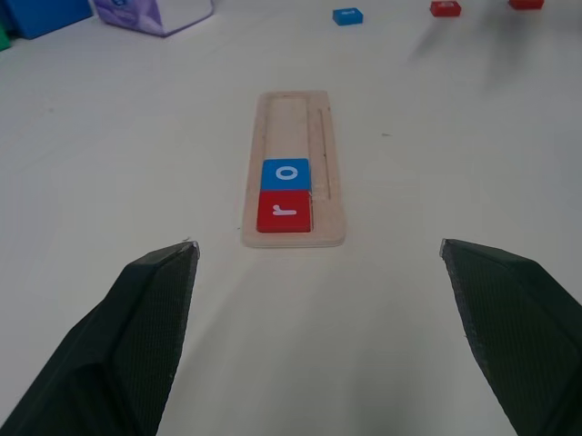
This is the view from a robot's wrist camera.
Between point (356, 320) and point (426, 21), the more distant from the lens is point (426, 21).
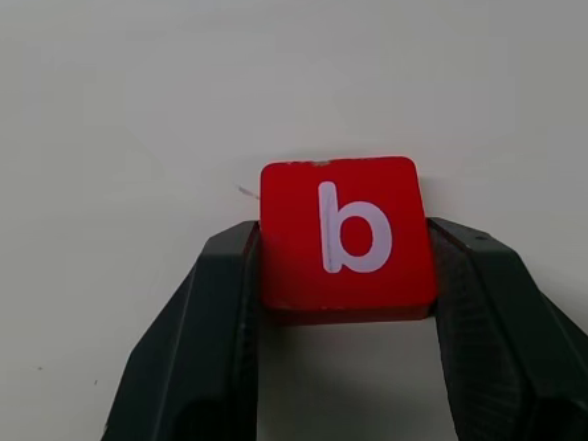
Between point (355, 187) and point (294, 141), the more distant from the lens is point (294, 141).
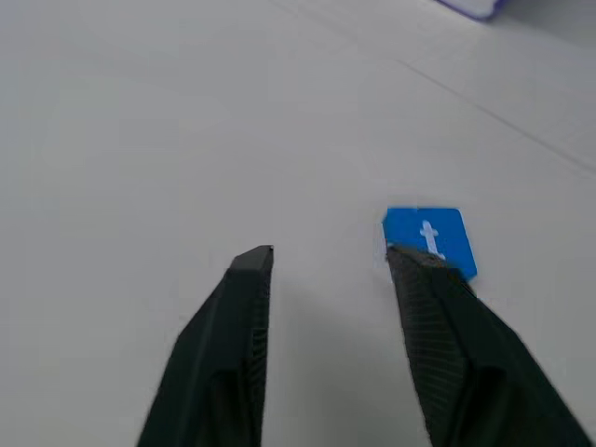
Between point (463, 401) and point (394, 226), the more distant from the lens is point (394, 226).
